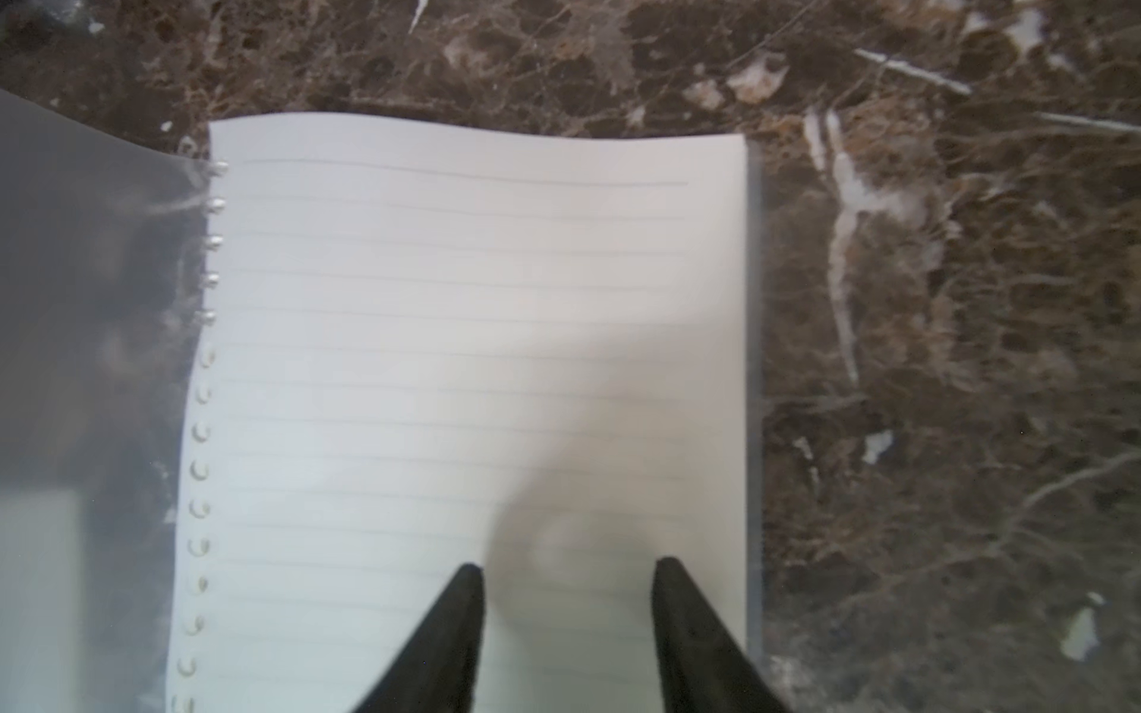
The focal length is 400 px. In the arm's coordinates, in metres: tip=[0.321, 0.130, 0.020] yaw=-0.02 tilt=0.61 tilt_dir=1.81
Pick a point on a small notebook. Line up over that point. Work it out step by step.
Small notebook: at (469, 375)
Where the gripper would land: (573, 573)
Error right in the image ≈ -0.027 m
Error up in the image ≈ 0.046 m
Image right, in the arm's axes = (cos(yaw), sin(yaw)) = (cos(-0.02), sin(-0.02)) = (1.000, -0.020)
Image up, in the arm's axes = (-sin(yaw), cos(yaw)) = (0.020, 1.000)
Move = error right × image right + error up × image up = -0.027 × (1.000, -0.020) + 0.046 × (0.020, 1.000) = (-0.026, 0.047) m
Goal = tip + move = (0.321, 0.130) + (-0.026, 0.047) = (0.295, 0.177) m
Length of the move = √((-0.026)² + 0.047²) = 0.054 m
Lined up before moving (within 0.02 m)? 0.054 ≥ 0.02, so no
